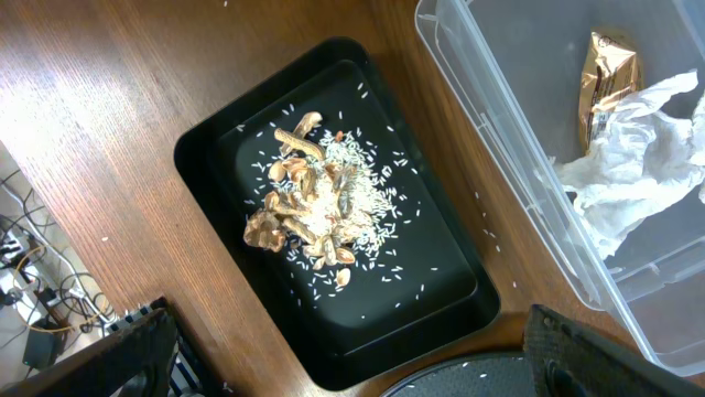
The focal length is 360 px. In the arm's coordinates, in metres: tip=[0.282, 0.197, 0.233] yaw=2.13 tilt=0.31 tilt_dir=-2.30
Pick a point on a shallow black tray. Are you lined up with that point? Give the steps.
Shallow black tray: at (356, 334)
Spot straight below the gripper: (375, 194)
Offset right in the image ≈ -0.017 m
Offset up in the image ≈ -0.145 m
Image right, in the arm's axes = (cos(yaw), sin(yaw)) = (cos(2.13), sin(2.13)) = (-0.531, 0.848)
Image up, in the arm's axes = (-sin(yaw), cos(yaw)) = (-0.848, -0.531)
Move = offset right · image right + offset up · image up = -0.017 · (-0.531, 0.848) + (-0.145) · (-0.848, -0.531) = (0.132, 0.063) m
New position = tip + move = (0.282, 0.197) + (0.132, 0.063) = (0.414, 0.260) m
Length of the move = √(0.132² + 0.063²) = 0.146 m
Lined up (within 0.02 m)? 0.146 ≥ 0.02, so no
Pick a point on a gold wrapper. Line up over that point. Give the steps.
Gold wrapper: at (610, 78)
Spot straight below the gripper: (375, 194)
Offset right in the image ≈ 0.178 m
Offset up in the image ≈ 0.098 m
Image right, in the arm's axes = (cos(yaw), sin(yaw)) = (cos(2.13), sin(2.13)) = (-0.531, 0.848)
Image up, in the arm's axes = (-sin(yaw), cos(yaw)) = (-0.848, -0.531)
Move = offset right · image right + offset up · image up = 0.178 · (-0.531, 0.848) + 0.098 · (-0.848, -0.531) = (-0.178, 0.099) m
New position = tip + move = (0.282, 0.197) + (-0.178, 0.099) = (0.104, 0.296) m
Length of the move = √((-0.178)² + 0.099²) = 0.204 m
Lined up before moving (within 0.02 m)? 0.204 ≥ 0.02, so no
